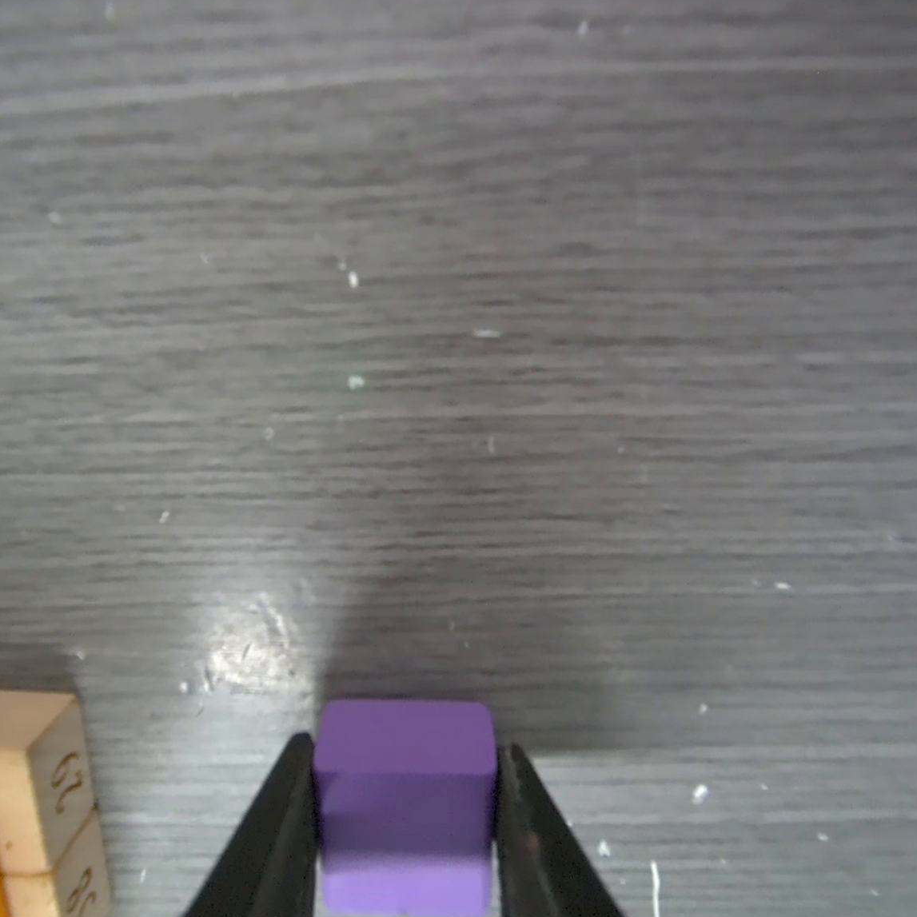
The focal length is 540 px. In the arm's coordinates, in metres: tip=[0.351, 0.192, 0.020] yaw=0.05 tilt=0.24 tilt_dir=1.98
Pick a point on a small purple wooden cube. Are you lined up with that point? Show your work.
Small purple wooden cube: at (401, 755)
Spot straight below the gripper: (408, 769)
Gap right in the image ≈ -0.001 m
Gap up in the image ≈ 0.008 m
Image right, in the arm's axes = (cos(yaw), sin(yaw)) = (cos(0.05), sin(0.05)) = (0.999, 0.050)
Image up, in the arm's axes = (-sin(yaw), cos(yaw)) = (-0.050, 0.999)
Move = gap right × image right + gap up × image up = -0.001 × (0.999, 0.050) + 0.008 × (-0.050, 0.999) = (-0.001, 0.008) m
Goal = tip + move = (0.351, 0.192) + (-0.001, 0.008) = (0.350, 0.200) m
Distance to move = √((-0.001)² + 0.008²) = 0.008 m
Lined up (within 0.02 m)? 0.008 < 0.02, so yes
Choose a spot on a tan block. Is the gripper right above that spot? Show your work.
Tan block: at (60, 903)
Spot straight below the gripper: (408, 769)
Gap right in the image ≈ -0.063 m
Gap up in the image ≈ -0.024 m
Image right, in the arm's axes = (cos(yaw), sin(yaw)) = (cos(0.05), sin(0.05)) = (0.999, 0.050)
Image up, in the arm's axes = (-sin(yaw), cos(yaw)) = (-0.050, 0.999)
Move = gap right × image right + gap up × image up = -0.063 × (0.999, 0.050) + (-0.024) × (-0.050, 0.999) = (-0.062, -0.027) m
Goal = tip + move = (0.351, 0.192) + (-0.062, -0.027) = (0.289, 0.165) m
Distance to move = √((-0.062)² + (-0.027)²) = 0.068 m
Lined up (within 0.02 m)? 0.068 ≥ 0.02, so no
